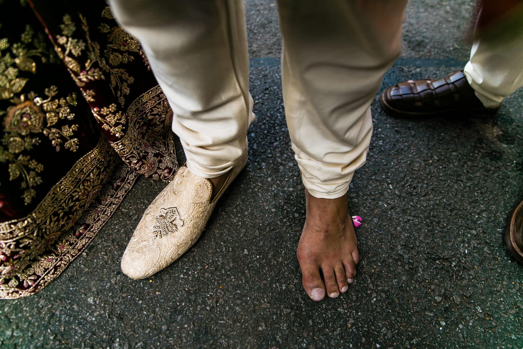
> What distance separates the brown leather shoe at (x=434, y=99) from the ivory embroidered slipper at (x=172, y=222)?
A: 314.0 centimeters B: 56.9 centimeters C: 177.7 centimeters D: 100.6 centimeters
B
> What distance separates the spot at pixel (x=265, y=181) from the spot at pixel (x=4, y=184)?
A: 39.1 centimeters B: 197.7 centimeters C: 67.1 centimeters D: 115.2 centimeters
A
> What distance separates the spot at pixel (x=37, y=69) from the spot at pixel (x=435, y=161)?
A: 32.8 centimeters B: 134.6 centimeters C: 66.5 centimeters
C
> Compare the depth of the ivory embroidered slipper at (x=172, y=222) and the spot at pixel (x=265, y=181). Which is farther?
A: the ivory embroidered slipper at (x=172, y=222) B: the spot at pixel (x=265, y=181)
B
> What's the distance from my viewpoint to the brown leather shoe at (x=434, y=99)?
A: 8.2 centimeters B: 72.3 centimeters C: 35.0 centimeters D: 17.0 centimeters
B
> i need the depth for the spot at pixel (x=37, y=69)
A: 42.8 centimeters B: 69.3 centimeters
A
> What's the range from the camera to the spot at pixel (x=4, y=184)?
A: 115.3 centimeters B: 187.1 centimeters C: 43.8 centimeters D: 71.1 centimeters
C
